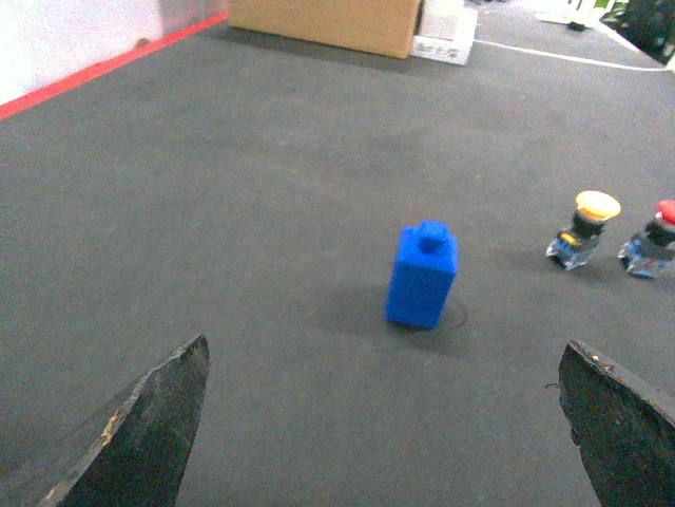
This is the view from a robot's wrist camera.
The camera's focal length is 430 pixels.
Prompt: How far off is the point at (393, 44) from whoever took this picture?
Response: Close to 1.011 meters.

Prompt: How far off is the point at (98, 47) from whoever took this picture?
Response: Close to 0.799 meters.

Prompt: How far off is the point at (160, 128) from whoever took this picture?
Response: Close to 0.616 meters.

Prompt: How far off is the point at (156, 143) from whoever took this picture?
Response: Close to 0.581 meters.

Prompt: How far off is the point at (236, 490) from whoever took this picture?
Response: Close to 0.260 meters.

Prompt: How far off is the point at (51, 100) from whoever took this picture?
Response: Close to 0.648 meters.

